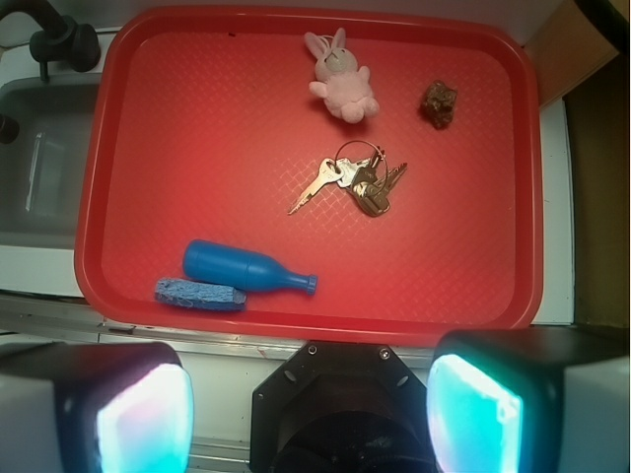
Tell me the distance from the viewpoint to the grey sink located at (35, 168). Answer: Close to 32.4 cm.
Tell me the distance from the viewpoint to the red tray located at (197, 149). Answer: Close to 31.2 cm.
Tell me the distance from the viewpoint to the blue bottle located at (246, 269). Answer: Close to 27.6 cm.
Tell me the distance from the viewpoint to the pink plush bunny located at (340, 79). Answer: Close to 29.0 cm.
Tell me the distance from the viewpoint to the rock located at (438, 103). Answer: Close to 29.7 cm.
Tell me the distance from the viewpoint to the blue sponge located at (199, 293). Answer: Close to 27.4 cm.
